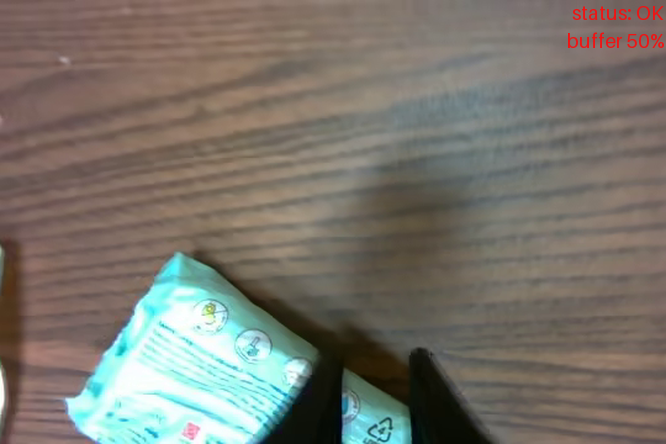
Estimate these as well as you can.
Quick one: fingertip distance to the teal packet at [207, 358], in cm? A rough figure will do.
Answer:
about 8 centimeters
